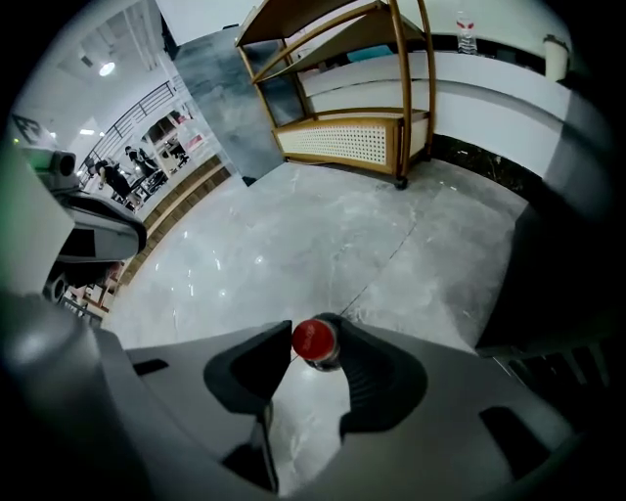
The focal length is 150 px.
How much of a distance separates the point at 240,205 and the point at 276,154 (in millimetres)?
382

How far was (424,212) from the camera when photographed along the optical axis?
0.32 m

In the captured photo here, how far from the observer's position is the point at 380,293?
25.7 cm

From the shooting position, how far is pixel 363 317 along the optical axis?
0.794 ft

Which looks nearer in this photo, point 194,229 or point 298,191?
point 298,191

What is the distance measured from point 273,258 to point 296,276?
0.09m

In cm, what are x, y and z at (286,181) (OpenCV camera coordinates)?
(-13.8, -31.8, 62.8)

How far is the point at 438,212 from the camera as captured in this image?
31.1cm

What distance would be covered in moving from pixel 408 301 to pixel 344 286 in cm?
12.2

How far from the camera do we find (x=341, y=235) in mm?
358

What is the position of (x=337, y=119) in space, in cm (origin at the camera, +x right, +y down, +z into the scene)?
(6.5, -40.3, 36.3)

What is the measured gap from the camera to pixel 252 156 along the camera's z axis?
2.205 ft

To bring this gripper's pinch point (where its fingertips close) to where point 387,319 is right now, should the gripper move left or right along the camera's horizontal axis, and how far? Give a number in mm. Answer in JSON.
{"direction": "right", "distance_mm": 129}

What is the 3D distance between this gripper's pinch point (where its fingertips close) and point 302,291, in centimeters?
20.1

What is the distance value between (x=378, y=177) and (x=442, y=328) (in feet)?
1.54

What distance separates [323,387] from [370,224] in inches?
13.92

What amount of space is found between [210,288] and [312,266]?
1.079 ft

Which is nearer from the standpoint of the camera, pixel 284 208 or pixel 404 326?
pixel 404 326

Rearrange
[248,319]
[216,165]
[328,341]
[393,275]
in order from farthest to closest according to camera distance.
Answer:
[216,165], [248,319], [393,275], [328,341]

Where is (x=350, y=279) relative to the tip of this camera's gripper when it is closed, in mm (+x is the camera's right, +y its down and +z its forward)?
(75, 3, 182)

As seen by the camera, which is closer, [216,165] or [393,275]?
[393,275]

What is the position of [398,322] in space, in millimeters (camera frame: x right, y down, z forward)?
(139, 121, 219)

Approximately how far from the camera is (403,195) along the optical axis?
1.241ft

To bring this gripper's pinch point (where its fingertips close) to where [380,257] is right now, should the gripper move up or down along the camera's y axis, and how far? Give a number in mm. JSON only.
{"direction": "up", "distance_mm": 40}

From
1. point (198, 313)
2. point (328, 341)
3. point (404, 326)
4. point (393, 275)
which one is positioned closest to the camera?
point (328, 341)

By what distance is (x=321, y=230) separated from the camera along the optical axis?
387 millimetres

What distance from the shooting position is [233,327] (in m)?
0.30
